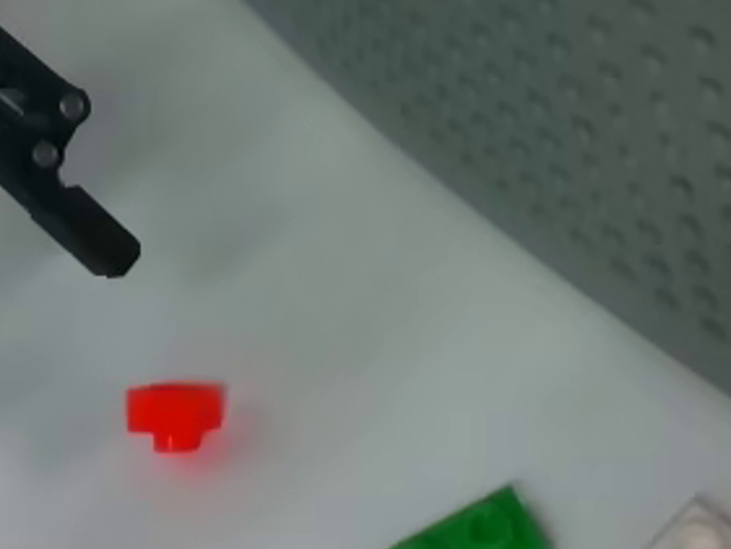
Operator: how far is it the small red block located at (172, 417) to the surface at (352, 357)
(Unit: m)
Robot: 0.041 metres
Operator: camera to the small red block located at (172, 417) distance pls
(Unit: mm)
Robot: 334 millimetres
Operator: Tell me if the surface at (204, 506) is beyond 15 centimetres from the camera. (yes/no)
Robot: yes
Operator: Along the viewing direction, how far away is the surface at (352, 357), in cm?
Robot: 34.0 centimetres
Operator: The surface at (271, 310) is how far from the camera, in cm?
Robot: 35.4 centimetres
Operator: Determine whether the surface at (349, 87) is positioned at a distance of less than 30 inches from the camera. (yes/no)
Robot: yes
